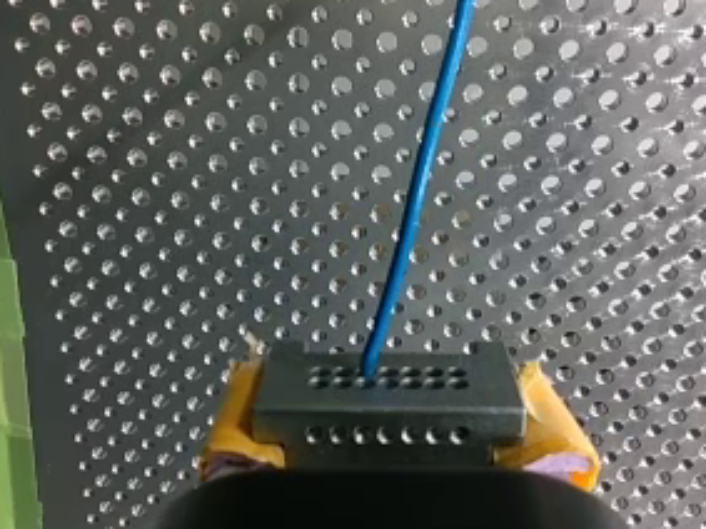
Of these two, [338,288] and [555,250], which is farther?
[338,288]

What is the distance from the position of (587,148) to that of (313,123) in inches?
4.99

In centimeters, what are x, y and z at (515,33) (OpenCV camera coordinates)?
(7.0, -10.0, 32.7)

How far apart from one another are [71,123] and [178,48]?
67 millimetres

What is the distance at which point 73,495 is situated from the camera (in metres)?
0.460

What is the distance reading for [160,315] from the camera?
0.404 metres

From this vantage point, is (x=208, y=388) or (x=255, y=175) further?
(x=208, y=388)

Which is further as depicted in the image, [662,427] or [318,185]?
[662,427]

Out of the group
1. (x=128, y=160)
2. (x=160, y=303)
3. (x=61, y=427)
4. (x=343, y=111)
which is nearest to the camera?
(x=343, y=111)

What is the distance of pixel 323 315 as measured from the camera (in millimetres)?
392

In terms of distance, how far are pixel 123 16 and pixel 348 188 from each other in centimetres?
12.7

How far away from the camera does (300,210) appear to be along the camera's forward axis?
1.230 feet

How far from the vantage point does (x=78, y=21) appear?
0.350 meters

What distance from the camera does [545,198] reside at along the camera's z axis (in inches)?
13.89

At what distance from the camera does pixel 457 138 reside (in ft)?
1.139

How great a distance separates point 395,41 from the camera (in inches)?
13.21

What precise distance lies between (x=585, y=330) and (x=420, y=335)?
0.083 metres

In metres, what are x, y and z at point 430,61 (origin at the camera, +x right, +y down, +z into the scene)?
(0.034, -0.090, 0.335)

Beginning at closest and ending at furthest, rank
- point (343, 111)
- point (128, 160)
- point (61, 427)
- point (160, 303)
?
point (343, 111) < point (128, 160) < point (160, 303) < point (61, 427)

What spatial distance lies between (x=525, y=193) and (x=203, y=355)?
192 millimetres

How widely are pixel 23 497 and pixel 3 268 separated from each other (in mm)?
155

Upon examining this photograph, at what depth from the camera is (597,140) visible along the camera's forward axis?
1.123ft

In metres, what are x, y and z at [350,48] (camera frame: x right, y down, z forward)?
(-0.001, -0.096, 0.338)
